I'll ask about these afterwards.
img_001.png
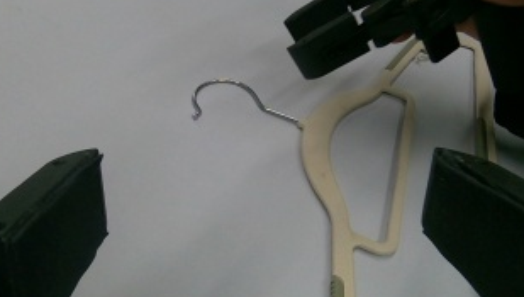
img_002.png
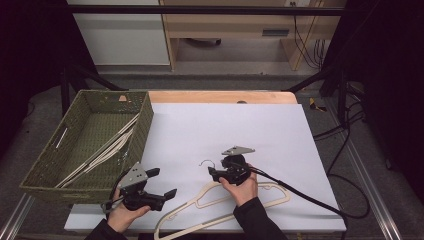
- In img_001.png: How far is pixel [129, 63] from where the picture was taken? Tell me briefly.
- Roughly 10.8 inches.
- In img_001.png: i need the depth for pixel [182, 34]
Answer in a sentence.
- I'd say 12.3 inches.
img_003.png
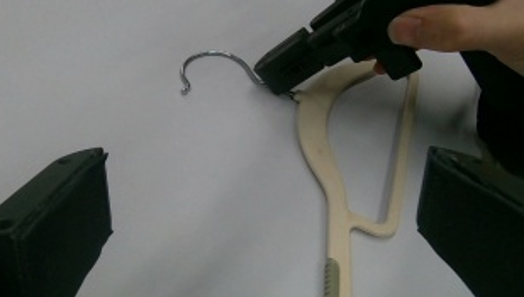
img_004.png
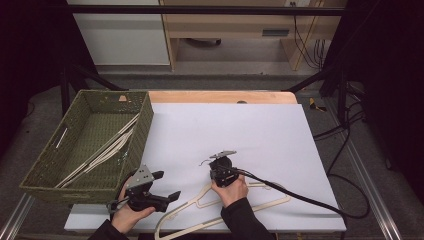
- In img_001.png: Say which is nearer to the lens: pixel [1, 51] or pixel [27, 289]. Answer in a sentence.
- Pixel [27, 289] is closer.
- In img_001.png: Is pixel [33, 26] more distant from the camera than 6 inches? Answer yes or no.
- Yes
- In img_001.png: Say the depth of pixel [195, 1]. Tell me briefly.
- Estimated at 14.1 inches.
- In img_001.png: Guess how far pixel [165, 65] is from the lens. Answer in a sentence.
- I'd say 11.1 inches.
